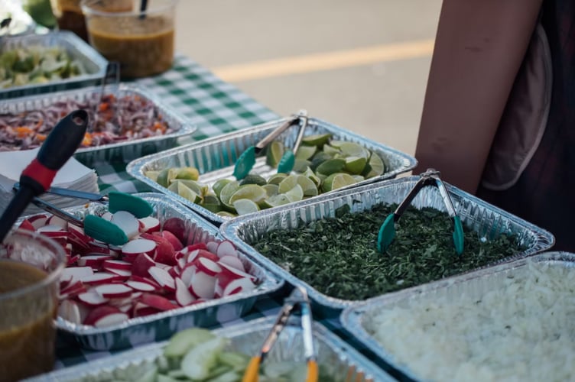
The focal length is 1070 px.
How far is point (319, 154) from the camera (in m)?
1.56
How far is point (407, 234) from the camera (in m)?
1.27
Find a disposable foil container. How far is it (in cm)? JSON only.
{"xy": [246, 344], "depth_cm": 103.7}
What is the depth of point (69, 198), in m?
1.31
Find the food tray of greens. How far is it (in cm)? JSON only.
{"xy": [351, 241], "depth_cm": 126.7}
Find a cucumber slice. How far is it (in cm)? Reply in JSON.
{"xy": [186, 341], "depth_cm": 100.4}
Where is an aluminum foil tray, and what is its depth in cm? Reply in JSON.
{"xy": [365, 202], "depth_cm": 137.2}
